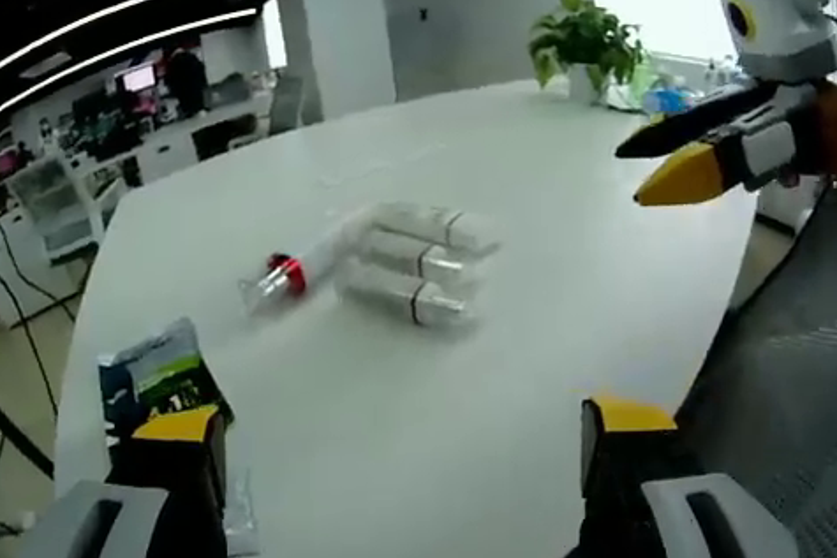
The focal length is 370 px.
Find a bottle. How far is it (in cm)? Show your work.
Position in the image: (418, 300)
Endpoints: (398, 316), (411, 276)
Span in pixels = sqrt((411 - 398)^2 + (316 - 276)^2) = 42 px
Actual span: about 3.4 cm
Depth = focal length * actual span / span in pixels = 370 * 3.4 / 42 = 30.0 cm
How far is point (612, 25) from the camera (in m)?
0.883
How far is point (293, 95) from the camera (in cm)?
198.3
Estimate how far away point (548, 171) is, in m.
0.543
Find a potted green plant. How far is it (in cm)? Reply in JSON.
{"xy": [582, 43], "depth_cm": 91.4}
